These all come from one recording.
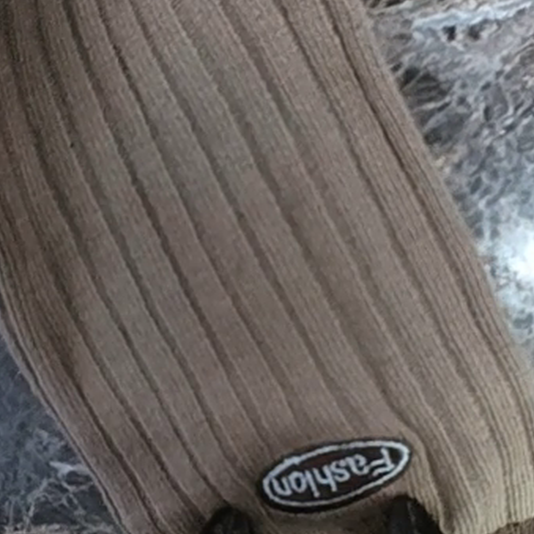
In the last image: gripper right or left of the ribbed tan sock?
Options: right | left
right
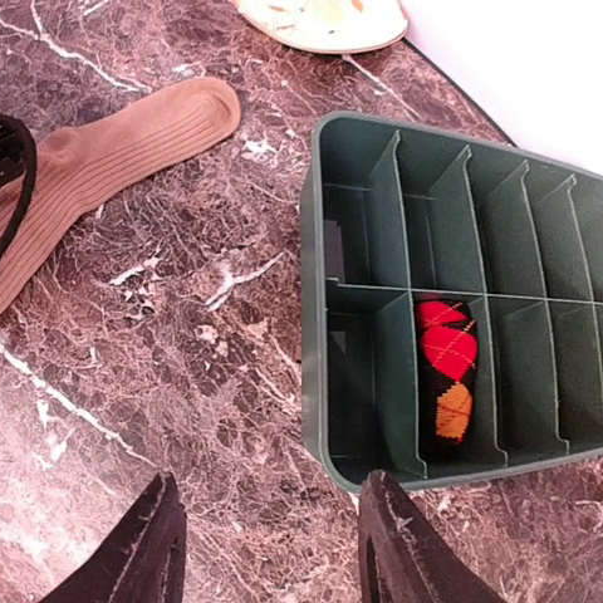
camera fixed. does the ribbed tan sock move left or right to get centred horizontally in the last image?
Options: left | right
right
